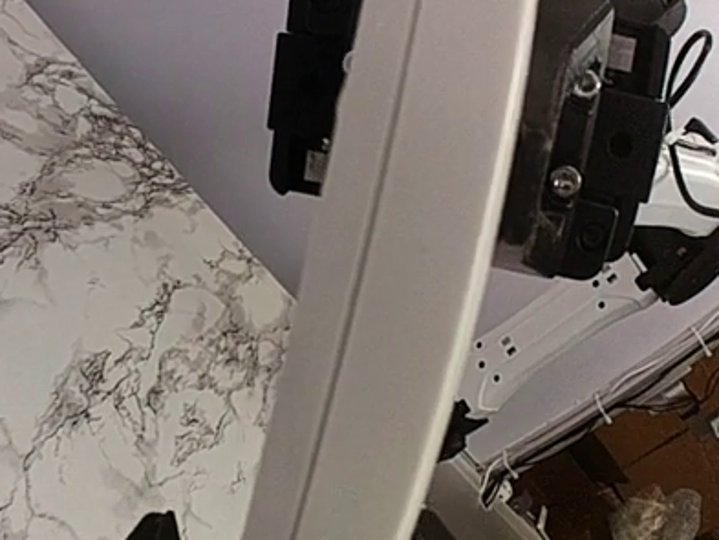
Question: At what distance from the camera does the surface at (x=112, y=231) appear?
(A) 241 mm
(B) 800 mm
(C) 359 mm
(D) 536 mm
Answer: D

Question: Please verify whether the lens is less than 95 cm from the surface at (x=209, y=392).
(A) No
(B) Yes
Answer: B

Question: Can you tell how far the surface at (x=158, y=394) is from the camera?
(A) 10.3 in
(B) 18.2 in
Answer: B

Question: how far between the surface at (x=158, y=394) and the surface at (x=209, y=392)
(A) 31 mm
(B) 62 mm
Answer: B

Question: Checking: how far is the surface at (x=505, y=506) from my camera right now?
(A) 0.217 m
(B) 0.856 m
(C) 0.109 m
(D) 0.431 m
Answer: B

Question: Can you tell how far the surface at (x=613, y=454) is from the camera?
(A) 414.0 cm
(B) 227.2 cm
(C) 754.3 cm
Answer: B

